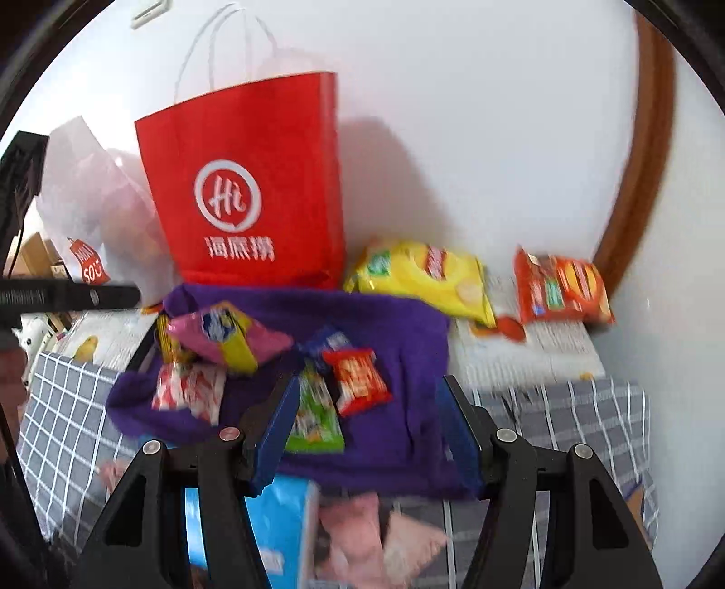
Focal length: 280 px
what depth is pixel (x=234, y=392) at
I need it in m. 0.252 m
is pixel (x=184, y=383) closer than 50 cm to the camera yes
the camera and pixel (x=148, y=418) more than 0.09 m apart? yes
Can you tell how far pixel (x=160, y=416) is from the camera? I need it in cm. 21.6 cm
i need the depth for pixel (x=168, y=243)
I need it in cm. 29.3 cm
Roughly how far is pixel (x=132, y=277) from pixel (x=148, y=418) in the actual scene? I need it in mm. 207 mm
